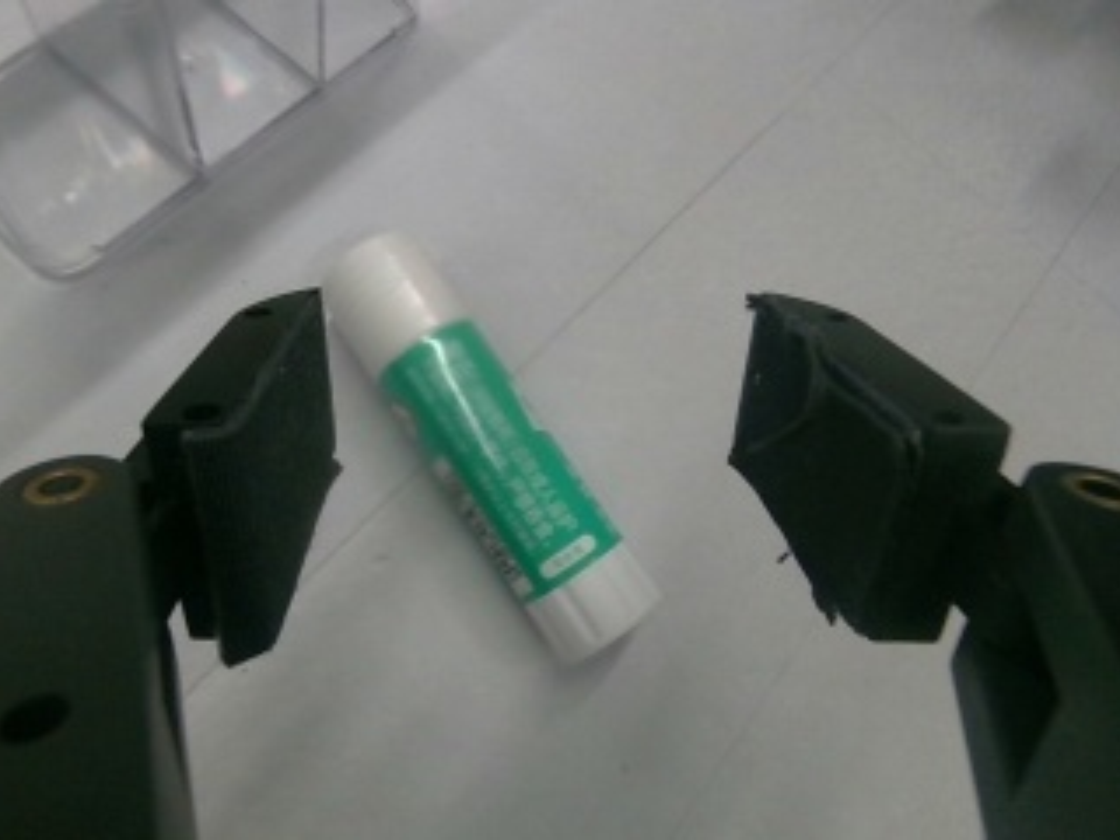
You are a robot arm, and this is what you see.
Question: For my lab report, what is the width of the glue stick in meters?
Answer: 0.022

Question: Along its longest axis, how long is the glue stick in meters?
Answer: 0.097

